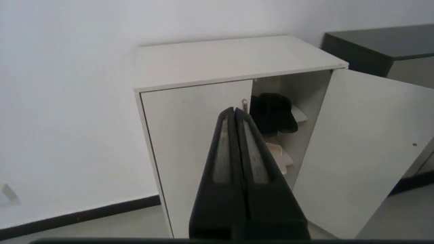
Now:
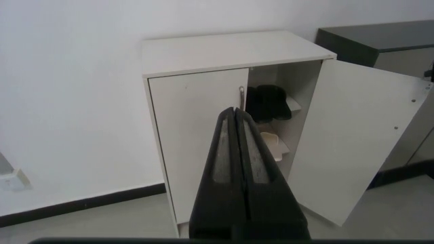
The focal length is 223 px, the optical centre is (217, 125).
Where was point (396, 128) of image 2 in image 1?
[415, 145]
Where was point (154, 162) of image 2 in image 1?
[151, 173]
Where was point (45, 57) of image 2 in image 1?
[29, 65]
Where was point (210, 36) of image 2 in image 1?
[210, 42]
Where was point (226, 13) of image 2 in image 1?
[227, 18]
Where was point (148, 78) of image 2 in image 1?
[141, 93]
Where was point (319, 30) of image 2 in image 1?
[326, 34]
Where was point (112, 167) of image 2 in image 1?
[105, 179]
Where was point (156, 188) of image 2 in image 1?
[150, 200]
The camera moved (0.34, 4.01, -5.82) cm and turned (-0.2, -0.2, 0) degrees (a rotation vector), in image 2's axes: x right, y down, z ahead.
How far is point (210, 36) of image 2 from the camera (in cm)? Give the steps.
In image 1: (210, 42)
Lens distortion: small
Corrected for the turn = (210, 42) rotated by (0.2, 0.2, 0) degrees = (211, 41)
Shift in y = 41 - 36 = 5 px, too small to triangulate
Estimated depth ≈ 78.7 cm
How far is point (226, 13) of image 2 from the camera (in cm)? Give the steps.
In image 1: (227, 18)
Lens distortion: small
Corrected for the turn = (227, 18) rotated by (0.2, 0.2, 0) degrees = (228, 17)
Shift in y = 17 - 13 = 4 px, too small to triangulate
Estimated depth ≈ 79.0 cm
